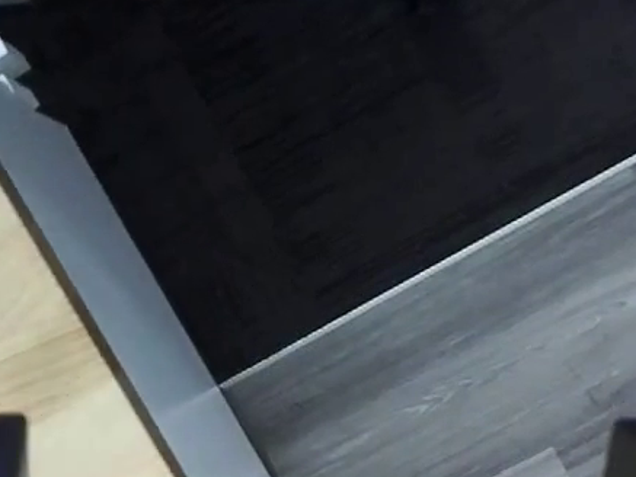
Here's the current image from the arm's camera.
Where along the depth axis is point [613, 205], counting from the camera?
145 centimeters

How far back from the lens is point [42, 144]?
97 centimeters

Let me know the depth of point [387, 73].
141 centimeters

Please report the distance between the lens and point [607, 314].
145 centimeters

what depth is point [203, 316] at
140 centimeters

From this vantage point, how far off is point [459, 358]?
144 centimeters

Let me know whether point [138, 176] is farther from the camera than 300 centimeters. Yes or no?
no

